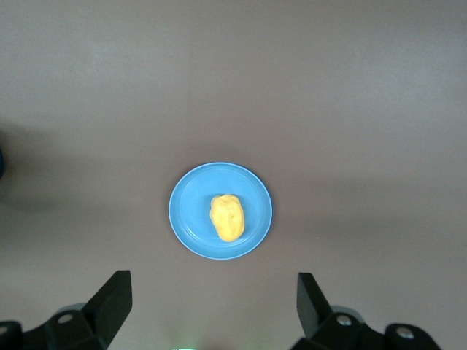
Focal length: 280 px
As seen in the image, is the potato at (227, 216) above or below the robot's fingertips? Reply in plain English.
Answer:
The potato at (227, 216) appears above the robot's fingertips in the image.
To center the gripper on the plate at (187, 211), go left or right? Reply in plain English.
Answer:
Left, as far as I can tell.
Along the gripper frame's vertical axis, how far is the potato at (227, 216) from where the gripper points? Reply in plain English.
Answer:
The gripper should go 5.3 cm down.
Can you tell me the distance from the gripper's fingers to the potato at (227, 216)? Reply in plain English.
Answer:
Approximately 34.5 cm.
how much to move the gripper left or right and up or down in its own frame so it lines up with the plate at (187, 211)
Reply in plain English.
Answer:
Shift 8.1 cm left and 5.7 cm down.
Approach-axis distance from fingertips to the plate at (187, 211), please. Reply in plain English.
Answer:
Roughly 39.3 cm.
